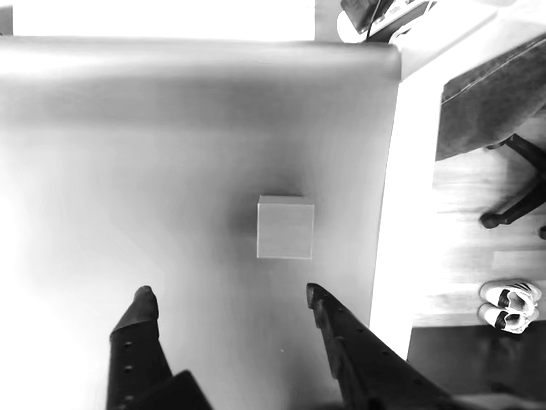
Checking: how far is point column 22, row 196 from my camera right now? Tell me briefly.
19cm, roughly.
